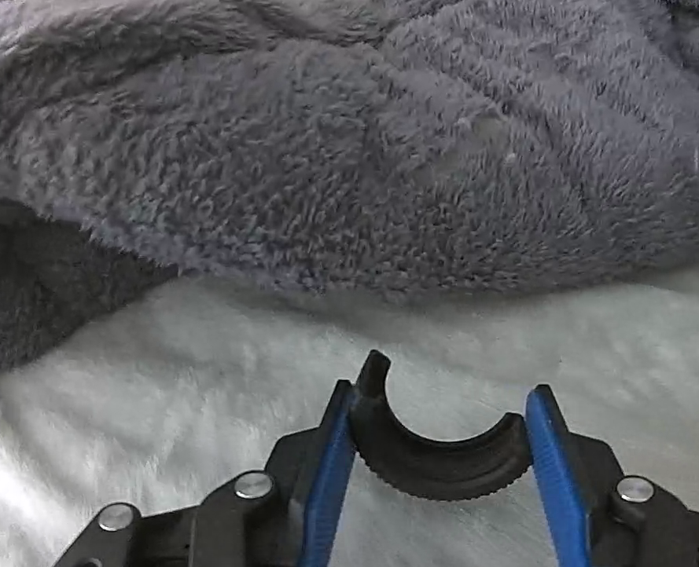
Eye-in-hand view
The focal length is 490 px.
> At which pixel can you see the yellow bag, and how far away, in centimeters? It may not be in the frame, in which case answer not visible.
not visible
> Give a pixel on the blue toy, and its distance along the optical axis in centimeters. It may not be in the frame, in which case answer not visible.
not visible
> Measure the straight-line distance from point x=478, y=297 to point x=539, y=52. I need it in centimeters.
11.3 cm
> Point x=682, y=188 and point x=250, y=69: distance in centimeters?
17.1 cm
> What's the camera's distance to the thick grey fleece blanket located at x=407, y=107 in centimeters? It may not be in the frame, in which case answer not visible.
15.3 cm
